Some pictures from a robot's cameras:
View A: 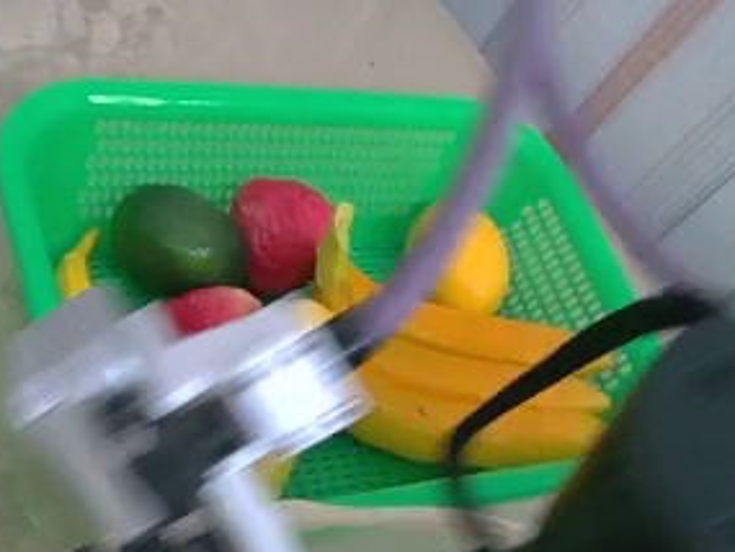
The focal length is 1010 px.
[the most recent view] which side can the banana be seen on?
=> left
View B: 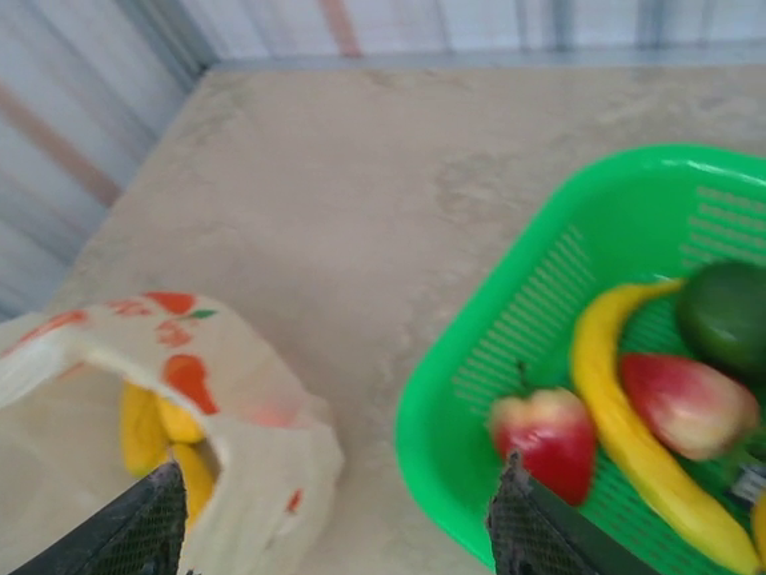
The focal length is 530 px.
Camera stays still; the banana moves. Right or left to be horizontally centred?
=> left
